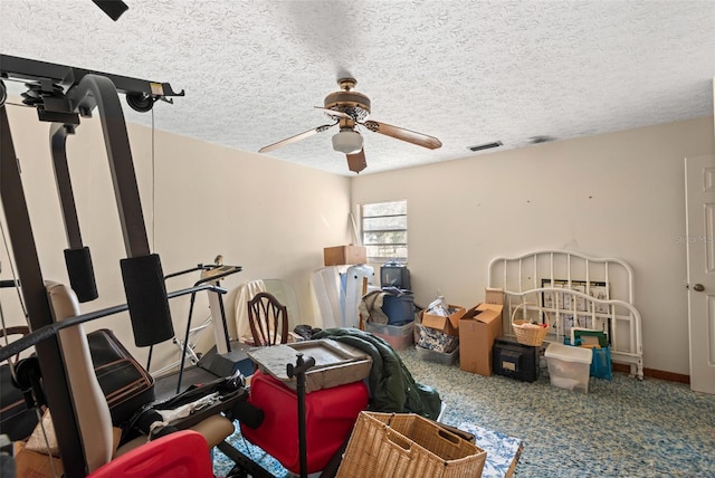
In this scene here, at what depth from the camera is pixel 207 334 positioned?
129 inches

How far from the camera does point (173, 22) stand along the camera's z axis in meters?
1.52

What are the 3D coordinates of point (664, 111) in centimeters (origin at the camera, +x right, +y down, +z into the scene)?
(254, -106, 270)

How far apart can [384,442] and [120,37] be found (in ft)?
7.55

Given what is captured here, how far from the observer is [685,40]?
1.74 metres

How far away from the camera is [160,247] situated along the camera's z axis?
3021mm

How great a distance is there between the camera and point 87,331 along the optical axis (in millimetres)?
2553

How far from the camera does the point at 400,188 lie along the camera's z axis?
15.6 ft

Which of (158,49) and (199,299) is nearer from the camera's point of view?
(158,49)

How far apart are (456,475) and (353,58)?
2.07 meters

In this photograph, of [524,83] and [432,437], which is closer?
[432,437]

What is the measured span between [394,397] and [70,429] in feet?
4.35

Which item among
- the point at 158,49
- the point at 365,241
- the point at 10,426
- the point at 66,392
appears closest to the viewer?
the point at 66,392

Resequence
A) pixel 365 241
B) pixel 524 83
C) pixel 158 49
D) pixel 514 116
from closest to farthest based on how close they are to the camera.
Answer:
pixel 158 49
pixel 524 83
pixel 514 116
pixel 365 241

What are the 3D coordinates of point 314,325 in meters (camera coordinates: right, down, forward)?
(-0.59, 1.19, 4.49)

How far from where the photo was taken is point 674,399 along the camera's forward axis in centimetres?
269

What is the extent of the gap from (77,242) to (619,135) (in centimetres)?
430

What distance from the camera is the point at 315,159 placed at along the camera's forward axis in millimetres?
4078

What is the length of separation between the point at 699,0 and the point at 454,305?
11.0ft

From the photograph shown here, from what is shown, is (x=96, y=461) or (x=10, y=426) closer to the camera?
(x=96, y=461)

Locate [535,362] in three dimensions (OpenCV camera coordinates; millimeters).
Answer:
(1719, 1191, 3143)

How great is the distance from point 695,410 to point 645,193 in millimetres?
1853

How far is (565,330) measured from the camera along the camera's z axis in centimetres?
345
